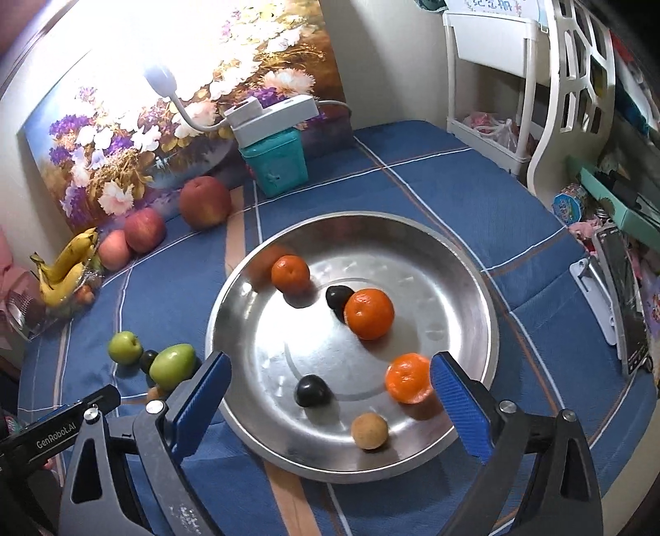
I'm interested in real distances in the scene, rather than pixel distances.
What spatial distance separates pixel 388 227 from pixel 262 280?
0.132 metres

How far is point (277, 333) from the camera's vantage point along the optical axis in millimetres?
220

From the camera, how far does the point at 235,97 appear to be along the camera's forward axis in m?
0.287

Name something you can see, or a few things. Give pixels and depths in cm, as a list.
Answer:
- small brown fruit (369, 430): 14.4 cm
- round steel plate (462, 285): 19.0 cm

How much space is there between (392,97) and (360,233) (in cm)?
38.2

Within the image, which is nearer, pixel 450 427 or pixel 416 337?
pixel 450 427

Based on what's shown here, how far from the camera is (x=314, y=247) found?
9.99 inches

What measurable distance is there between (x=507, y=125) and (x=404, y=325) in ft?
1.549

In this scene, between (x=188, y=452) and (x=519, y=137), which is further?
(x=519, y=137)

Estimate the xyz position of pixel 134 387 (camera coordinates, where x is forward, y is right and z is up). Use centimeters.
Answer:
(20.5, -22.0, -11.8)

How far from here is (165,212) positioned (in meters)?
0.369

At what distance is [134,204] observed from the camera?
33.6 centimetres

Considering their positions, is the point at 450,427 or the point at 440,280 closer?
the point at 450,427

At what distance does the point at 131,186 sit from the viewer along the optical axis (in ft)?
1.032

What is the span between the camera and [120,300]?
0.284 meters

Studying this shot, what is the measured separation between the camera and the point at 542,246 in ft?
0.717

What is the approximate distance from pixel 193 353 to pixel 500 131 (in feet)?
1.972

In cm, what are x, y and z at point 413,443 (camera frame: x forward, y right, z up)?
(13.5, 5.5, -10.4)
